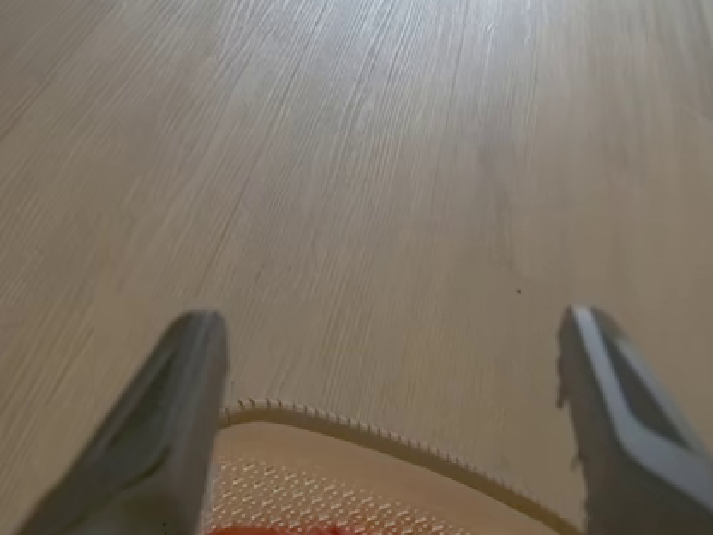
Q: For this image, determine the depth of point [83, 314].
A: ~62.8 cm
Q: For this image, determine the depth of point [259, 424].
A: ~46.8 cm
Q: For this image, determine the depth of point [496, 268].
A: ~87.6 cm
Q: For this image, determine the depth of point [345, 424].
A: ~47.0 cm
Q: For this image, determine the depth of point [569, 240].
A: ~97.1 cm
